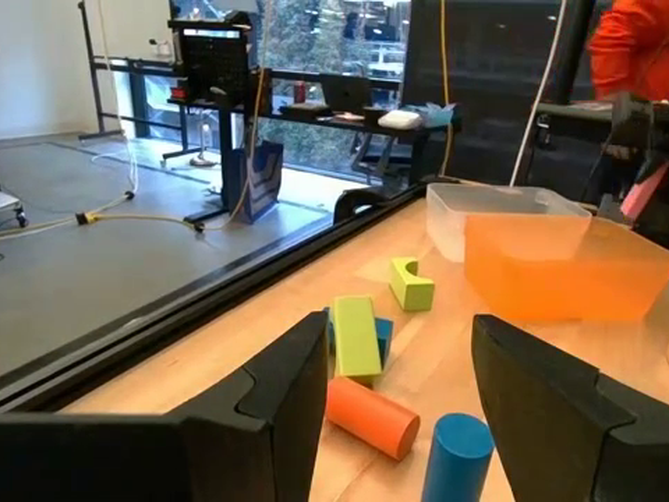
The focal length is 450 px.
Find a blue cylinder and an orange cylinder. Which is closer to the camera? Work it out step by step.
Blue cylinder: at (460, 458), depth ≈ 21.0 cm
Orange cylinder: at (361, 410), depth ≈ 28.2 cm
Comparison: 21.0 < 28.2
Closer: blue cylinder
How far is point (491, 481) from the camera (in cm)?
26.8
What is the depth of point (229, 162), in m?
2.965
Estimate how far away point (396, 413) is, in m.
0.275
